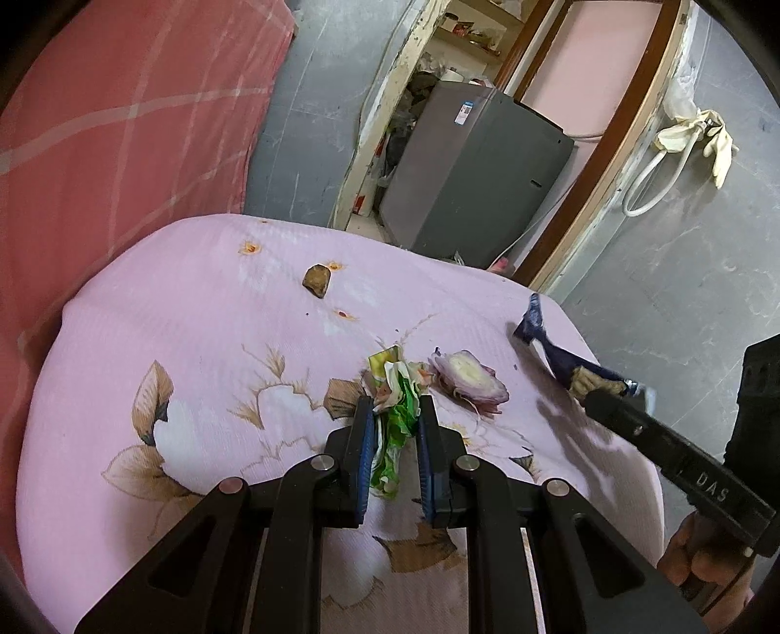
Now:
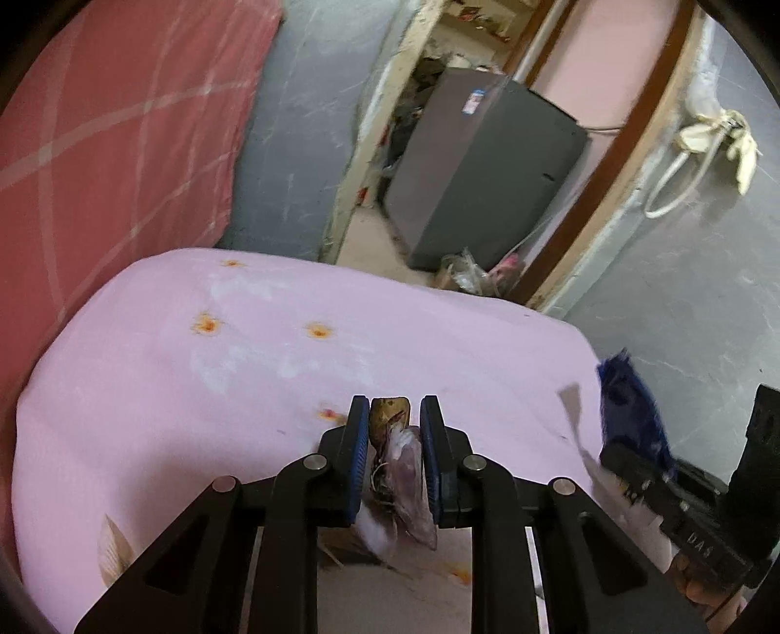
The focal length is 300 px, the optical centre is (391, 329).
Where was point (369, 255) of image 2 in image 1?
hidden
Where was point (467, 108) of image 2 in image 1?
[458, 119]
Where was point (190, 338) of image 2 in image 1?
[236, 256]
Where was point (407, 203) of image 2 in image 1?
[401, 210]
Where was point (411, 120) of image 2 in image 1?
[406, 131]
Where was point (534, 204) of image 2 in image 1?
[523, 210]
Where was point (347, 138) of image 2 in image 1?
[349, 142]
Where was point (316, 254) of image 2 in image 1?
hidden
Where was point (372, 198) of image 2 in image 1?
[368, 206]
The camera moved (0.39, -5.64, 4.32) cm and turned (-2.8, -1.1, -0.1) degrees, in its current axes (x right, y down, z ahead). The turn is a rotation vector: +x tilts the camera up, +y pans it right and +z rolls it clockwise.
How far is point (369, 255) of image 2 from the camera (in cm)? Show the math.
In image 1: hidden, so can't triangulate
Estimated depth ~ 118.1 cm
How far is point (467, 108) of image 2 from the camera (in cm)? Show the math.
In image 1: (458, 119)
Lens distortion: too large to triangulate
Estimated depth ~ 81.0 cm
